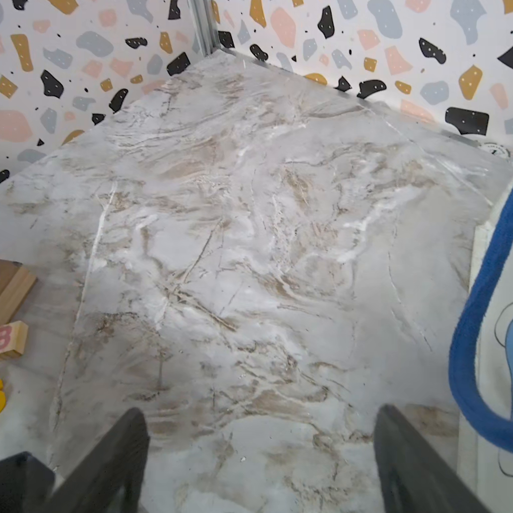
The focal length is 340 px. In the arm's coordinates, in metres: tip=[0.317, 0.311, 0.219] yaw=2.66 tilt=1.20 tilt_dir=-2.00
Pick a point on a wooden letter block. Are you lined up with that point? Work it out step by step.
Wooden letter block: at (6, 341)
Going straight down, the gripper lands at: (294, 505)
Offset right in the image ≈ -0.277 m
Offset up in the image ≈ 0.118 m
Image right, in the arm's axes = (cos(yaw), sin(yaw)) = (cos(2.66), sin(2.66)) = (-0.886, 0.463)
Image up, in the arm's axes = (-sin(yaw), cos(yaw)) = (-0.463, -0.886)
Move = offset right × image right + offset up × image up = -0.277 × (-0.886, 0.463) + 0.118 × (-0.463, -0.886) = (0.191, -0.233) m
New position = tip + move = (0.317, 0.311) + (0.191, -0.233) = (0.508, 0.078) m
Length of the move = √(0.191² + (-0.233)²) = 0.301 m
Lined up (within 0.02 m)? 0.301 ≥ 0.02, so no
